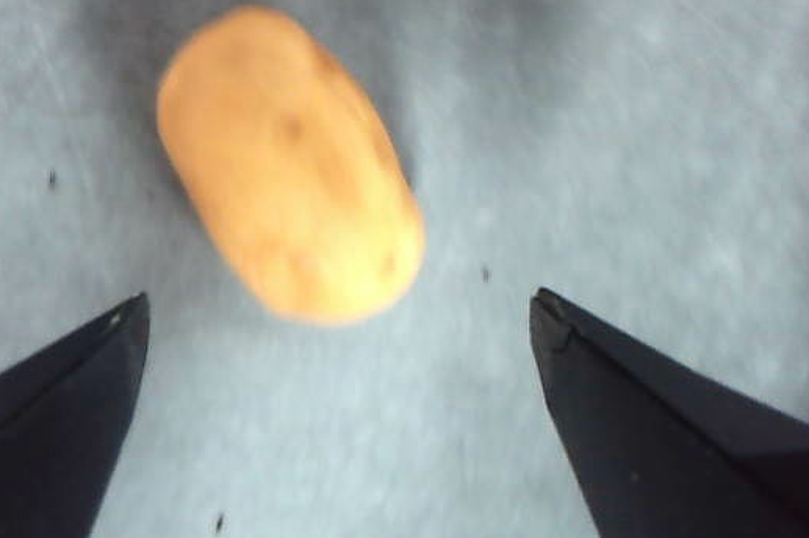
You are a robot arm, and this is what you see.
The potato at pixel (291, 168) has a depth from the camera of 18.0 centimetres.
The real-world length of the potato at pixel (291, 168) comes to approximately 9.3 centimetres.
The potato at pixel (291, 168) measures 5.7 centimetres across.
